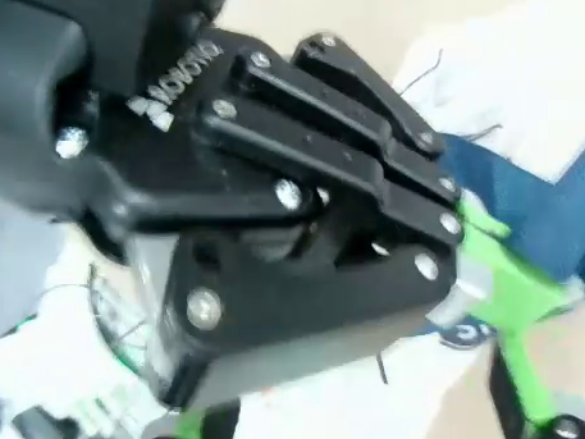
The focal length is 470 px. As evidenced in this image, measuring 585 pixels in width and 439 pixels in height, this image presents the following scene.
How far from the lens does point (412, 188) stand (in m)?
0.121

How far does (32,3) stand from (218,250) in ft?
0.203

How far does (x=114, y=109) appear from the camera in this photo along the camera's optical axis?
88mm

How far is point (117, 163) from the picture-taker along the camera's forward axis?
8.1cm

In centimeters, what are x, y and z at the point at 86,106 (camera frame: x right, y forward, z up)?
(-4.1, 8.6, 2.3)

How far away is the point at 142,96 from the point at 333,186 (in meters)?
0.045

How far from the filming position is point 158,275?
0.079 meters

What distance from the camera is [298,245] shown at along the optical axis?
3.99 inches

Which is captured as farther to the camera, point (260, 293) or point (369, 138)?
point (369, 138)

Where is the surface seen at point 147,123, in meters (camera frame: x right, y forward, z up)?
(-0.029, 0.090, 0.020)

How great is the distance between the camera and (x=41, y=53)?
0.075m

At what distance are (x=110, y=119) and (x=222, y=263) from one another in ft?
0.119

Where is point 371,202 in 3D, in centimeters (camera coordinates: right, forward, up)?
(1.7, 10.2, 0.4)

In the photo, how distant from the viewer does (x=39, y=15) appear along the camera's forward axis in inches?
2.94

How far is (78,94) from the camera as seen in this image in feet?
0.282

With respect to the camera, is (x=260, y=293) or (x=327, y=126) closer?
(x=260, y=293)

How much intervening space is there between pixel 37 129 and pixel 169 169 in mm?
27

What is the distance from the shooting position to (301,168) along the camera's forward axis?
0.097 metres

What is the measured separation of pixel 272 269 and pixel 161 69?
0.050 metres
